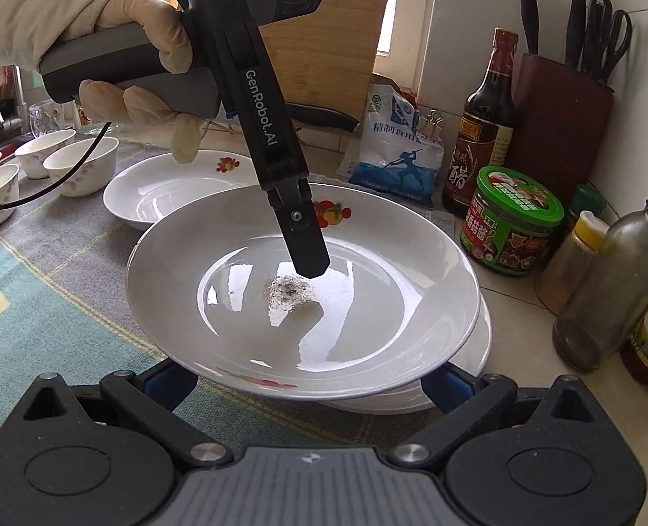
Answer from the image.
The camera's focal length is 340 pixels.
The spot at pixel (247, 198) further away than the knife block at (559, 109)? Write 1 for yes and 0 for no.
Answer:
0
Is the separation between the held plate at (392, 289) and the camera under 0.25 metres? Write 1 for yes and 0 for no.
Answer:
1
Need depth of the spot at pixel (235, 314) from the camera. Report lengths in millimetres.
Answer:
~159 millimetres
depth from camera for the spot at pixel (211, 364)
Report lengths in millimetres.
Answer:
~116 millimetres
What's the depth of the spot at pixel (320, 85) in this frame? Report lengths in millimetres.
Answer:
~439 millimetres
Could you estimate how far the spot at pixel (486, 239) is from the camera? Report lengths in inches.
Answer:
~12.5 inches
